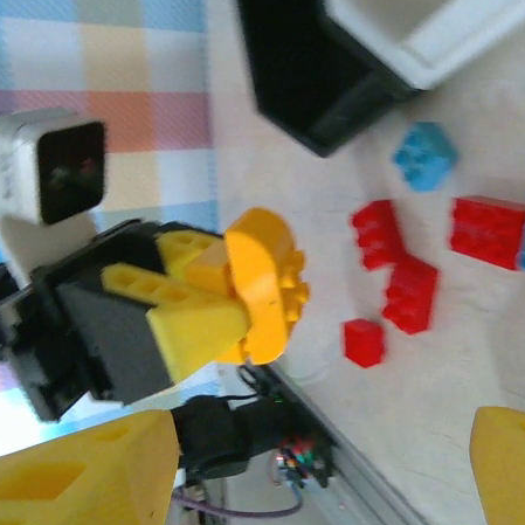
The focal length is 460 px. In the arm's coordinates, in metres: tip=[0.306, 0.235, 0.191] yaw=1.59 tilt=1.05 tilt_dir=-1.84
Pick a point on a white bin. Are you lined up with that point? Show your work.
White bin: at (426, 26)
Where the gripper would land if lowered straight down: right of the picture
Gap right in the picture ~ -0.117 m
Gap up in the picture ~ 0.120 m
Picture right, in the arm's axes = (cos(yaw), sin(yaw)) = (cos(1.59), sin(1.59)) = (-0.019, 1.000)
Picture up, in the arm's axes = (-sin(yaw), cos(yaw)) = (-1.000, -0.019)
Move = gap right * picture right + gap up * picture up = -0.117 * (-0.019, 1.000) + 0.120 * (-1.000, -0.019) = (-0.118, -0.119) m
Target = tip + move = (0.306, 0.235) + (-0.118, -0.119) = (0.188, 0.116) m
Length of the move = sqrt((-0.118)**2 + (-0.119)**2) = 0.168 m
Lined up (within 0.02 m)? 0.168 >= 0.02, so no
